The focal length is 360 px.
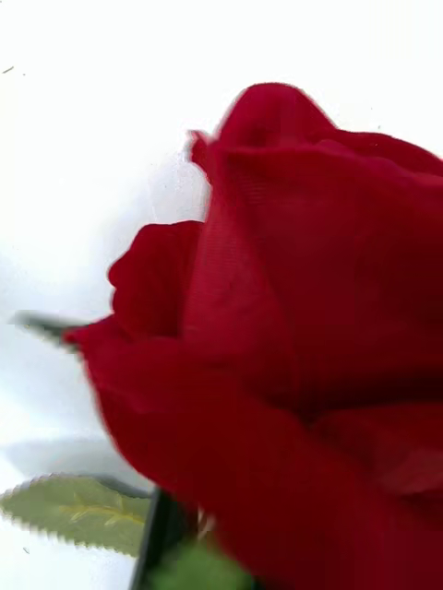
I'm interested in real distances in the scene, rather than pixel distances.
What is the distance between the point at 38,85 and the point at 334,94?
0.085m

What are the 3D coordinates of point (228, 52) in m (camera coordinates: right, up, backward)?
(0.003, 0.065, -0.096)

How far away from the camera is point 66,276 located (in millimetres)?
113

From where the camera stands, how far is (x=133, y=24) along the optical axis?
9.9 centimetres

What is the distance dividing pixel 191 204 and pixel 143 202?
0.014 meters

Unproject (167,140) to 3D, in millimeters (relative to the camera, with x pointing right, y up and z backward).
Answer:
(-14, 44, -102)

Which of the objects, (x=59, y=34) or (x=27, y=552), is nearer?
(x=59, y=34)

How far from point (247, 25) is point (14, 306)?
10.8 cm

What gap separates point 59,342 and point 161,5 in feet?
0.335

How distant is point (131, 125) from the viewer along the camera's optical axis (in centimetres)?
10.3

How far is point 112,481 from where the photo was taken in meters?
0.118

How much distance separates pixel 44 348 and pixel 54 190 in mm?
51

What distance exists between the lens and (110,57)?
10.1cm

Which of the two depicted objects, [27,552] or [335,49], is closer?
[335,49]

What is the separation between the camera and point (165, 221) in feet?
0.343

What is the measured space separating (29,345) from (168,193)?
68mm

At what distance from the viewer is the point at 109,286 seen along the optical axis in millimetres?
111

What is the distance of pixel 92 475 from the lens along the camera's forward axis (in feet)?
0.394

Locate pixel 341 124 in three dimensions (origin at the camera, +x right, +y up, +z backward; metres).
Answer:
(0.032, 0.044, -0.093)

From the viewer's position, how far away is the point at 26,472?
0.126 meters
